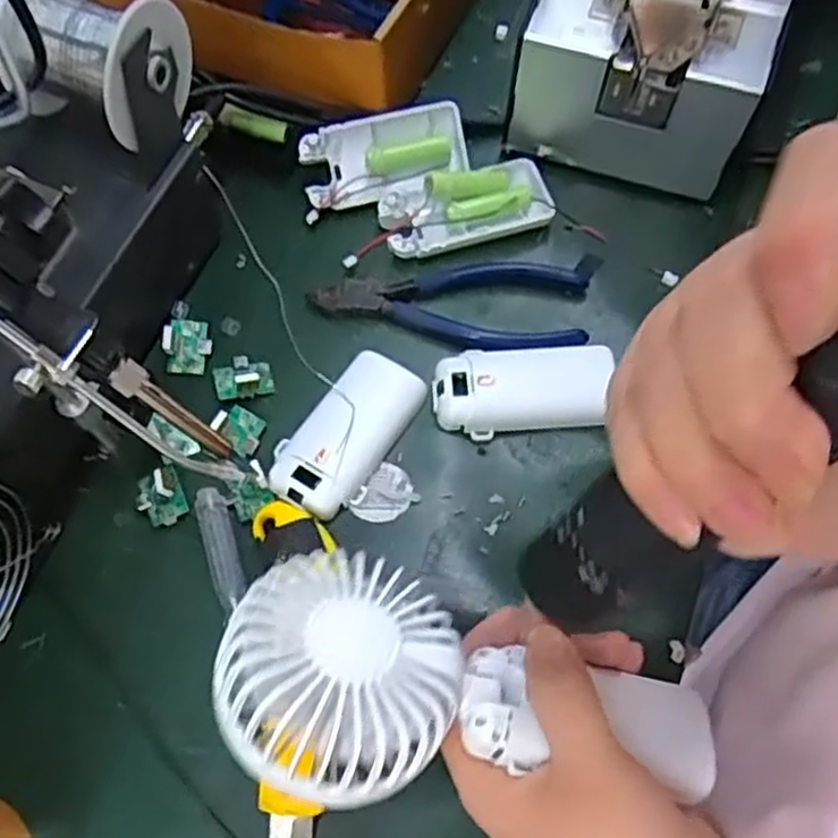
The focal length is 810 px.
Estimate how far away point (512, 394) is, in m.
0.41
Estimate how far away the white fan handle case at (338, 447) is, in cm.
41.3
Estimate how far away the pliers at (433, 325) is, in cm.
43.8
